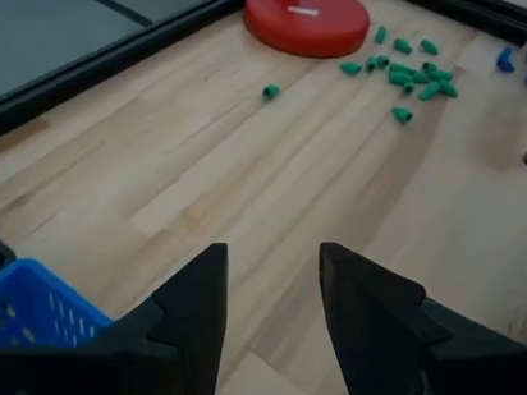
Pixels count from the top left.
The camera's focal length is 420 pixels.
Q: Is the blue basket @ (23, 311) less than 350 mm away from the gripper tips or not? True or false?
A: true
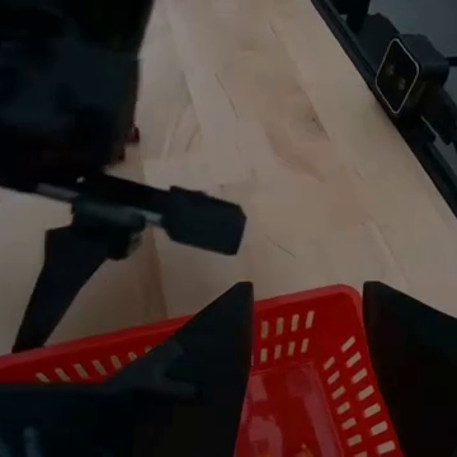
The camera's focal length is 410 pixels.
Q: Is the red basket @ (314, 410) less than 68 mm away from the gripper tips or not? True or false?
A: false
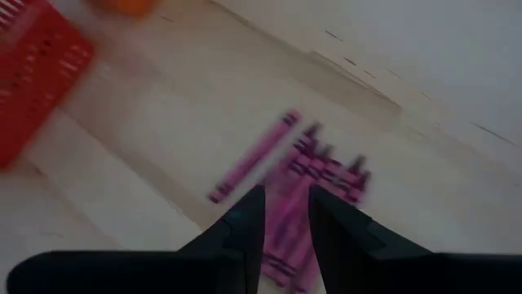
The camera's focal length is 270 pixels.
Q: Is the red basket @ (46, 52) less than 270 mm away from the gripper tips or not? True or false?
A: true
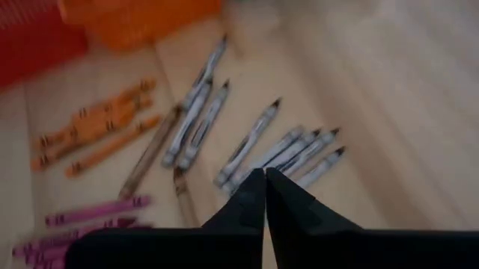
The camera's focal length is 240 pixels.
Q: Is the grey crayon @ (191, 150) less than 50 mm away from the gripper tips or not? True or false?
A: false
